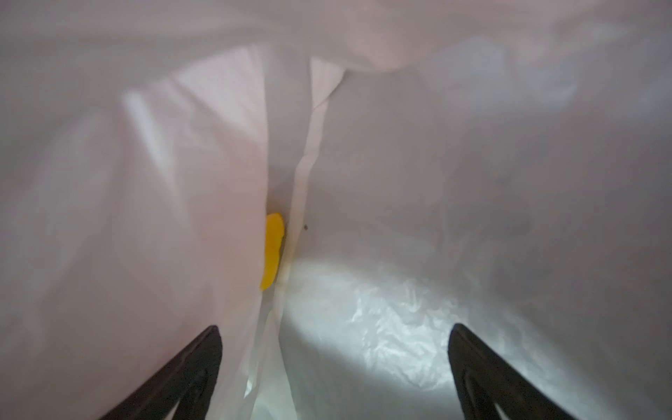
To tow the plastic bag located at column 473, row 182 further from the centre of the photo, which side of it should the rope be tied to, right or left?
=> right
If the plastic bag located at column 473, row 182 were pushed directly away from the centre of the photo, which way would it move in the image, right or left?
=> right
